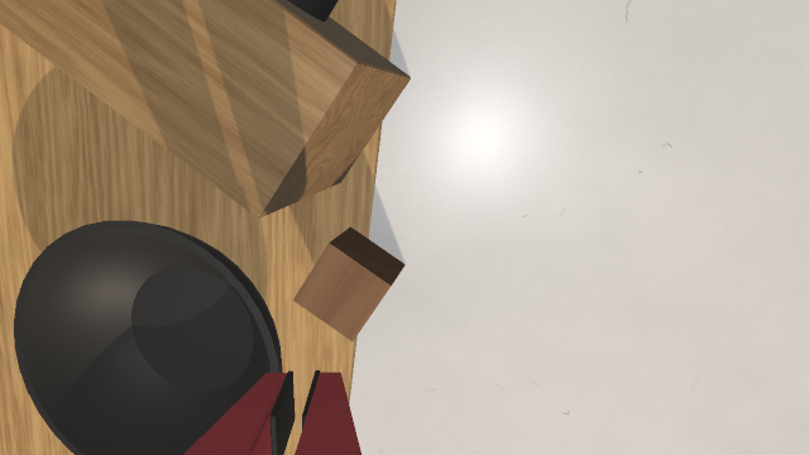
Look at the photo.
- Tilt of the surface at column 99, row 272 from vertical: 38°
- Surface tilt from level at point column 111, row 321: 39°
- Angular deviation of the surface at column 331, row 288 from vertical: 90°
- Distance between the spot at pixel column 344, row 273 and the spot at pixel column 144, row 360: 111 millimeters
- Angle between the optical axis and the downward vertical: 17°
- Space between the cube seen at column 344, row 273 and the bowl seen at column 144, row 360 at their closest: 10 millimeters
